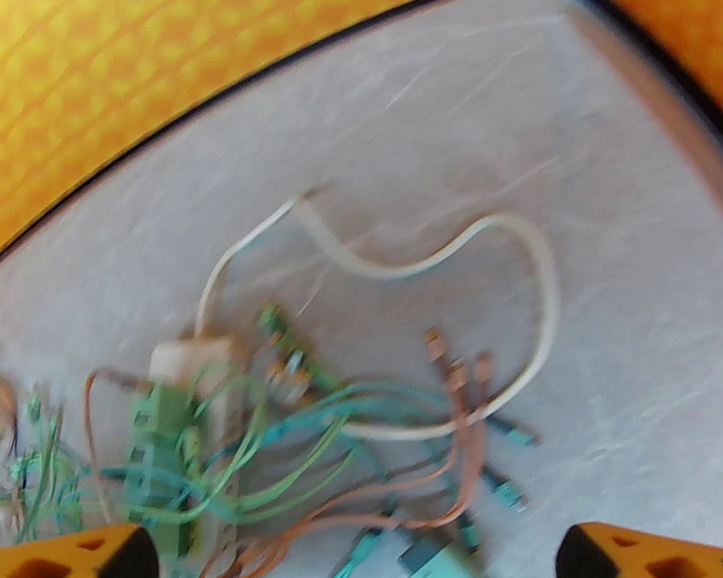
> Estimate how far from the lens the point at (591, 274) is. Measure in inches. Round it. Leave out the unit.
12
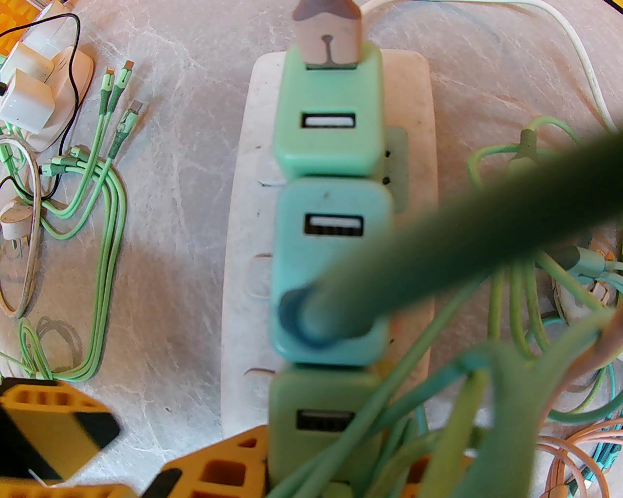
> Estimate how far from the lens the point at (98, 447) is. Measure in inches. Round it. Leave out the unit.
4
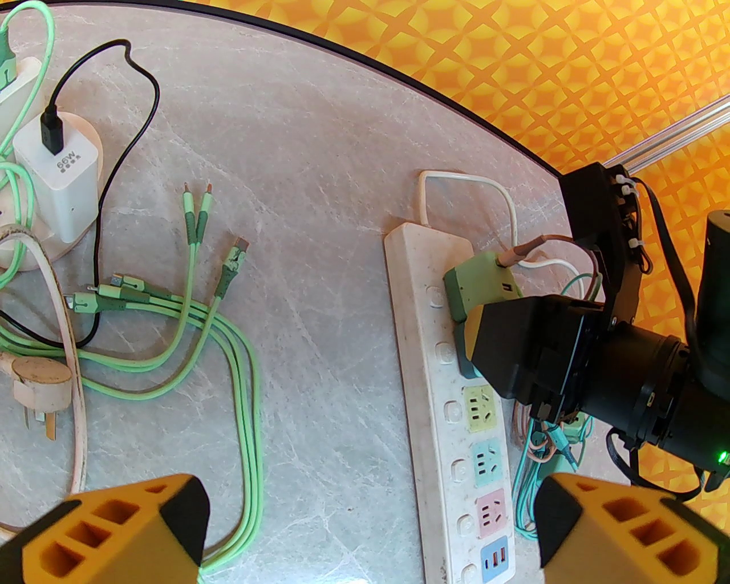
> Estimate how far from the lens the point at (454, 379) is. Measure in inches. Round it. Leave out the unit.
10
